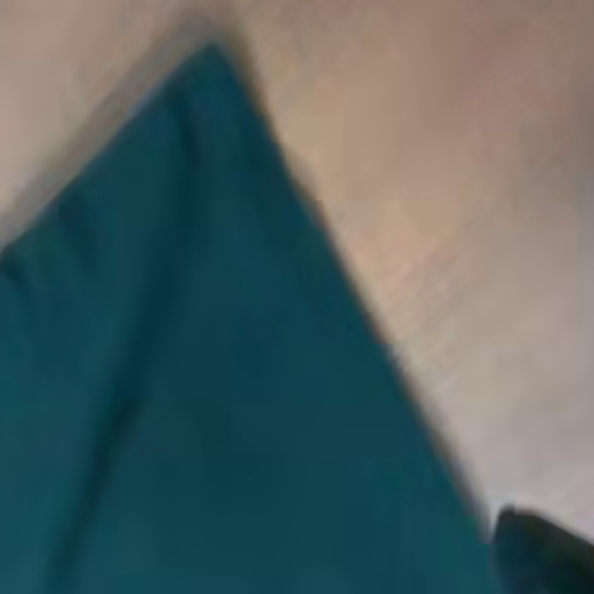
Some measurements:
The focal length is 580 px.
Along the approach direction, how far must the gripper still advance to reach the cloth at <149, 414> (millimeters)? 148
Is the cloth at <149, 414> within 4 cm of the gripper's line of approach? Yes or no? no
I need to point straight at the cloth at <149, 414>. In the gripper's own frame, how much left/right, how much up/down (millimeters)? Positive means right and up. (-35, -75)
